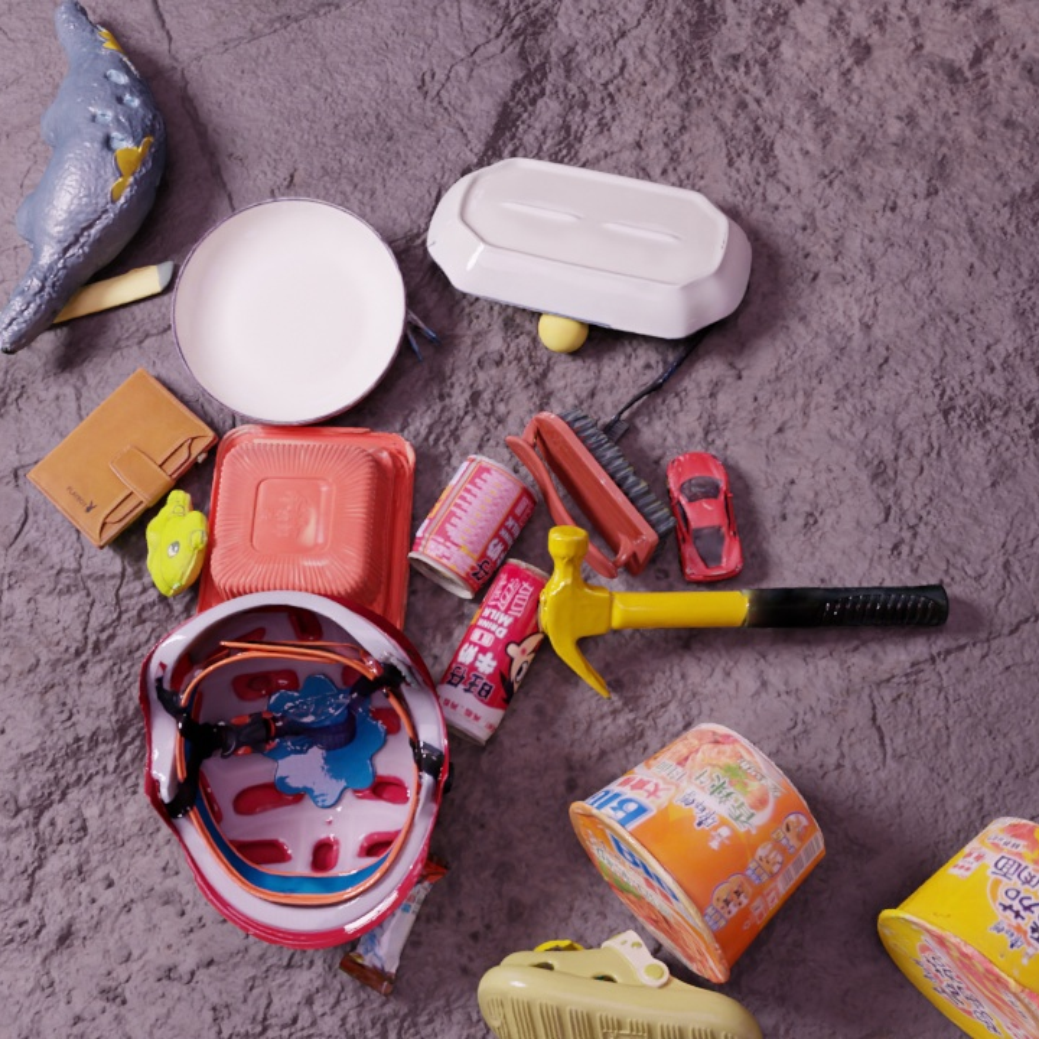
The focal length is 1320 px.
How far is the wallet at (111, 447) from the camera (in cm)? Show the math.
Edge pixels: (63, 514), (182, 402)
Physical span across the line of sight ≈ 13.2 cm
Span in pixels = √((182 − 63)² + (514 − 402)²) = 163 px
Distance from the camera = focal length × physical span / span in pixels = 1320 × 13.2 / 163 = 106.9 cm
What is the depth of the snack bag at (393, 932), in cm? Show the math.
Edge pixels: (432, 854), (361, 984)
Physical span across the line of sight ≈ 10.6 cm
Span in pixels = √((432 − 361)² + (984 − 854)²) = 148 px
Distance from the camera = focal length × physical span / span in pixels = 1320 × 10.6 / 148 = 94.5 cm
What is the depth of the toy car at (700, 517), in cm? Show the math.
Edge pixels: (691, 451), (716, 581)
Physical span across the line of sight ≈ 10.2 cm
Span in pixels = √((716 − 691)² + (581 − 451)²) = 132 px
Distance from the camera = focal length × physical span / span in pixels = 1320 × 10.2 / 132 = 102.0 cm
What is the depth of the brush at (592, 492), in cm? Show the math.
Edge pixels: (529, 420), (649, 561)
Physical span across the line of sight ≈ 14.2 cm
Span in pixels = √((649 − 529)² + (561 − 420)²) = 185 px
Distance from the camera = focal length × physical span / span in pixels = 1320 × 14.2 / 185 = 101.3 cm
